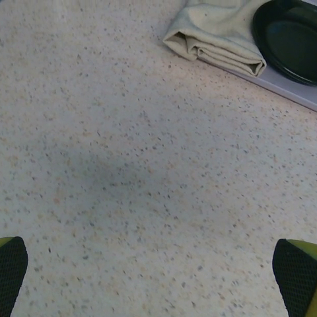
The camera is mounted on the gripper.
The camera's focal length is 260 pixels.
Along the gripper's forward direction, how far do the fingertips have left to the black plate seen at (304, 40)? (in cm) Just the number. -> 30.6
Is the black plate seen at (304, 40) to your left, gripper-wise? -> No.
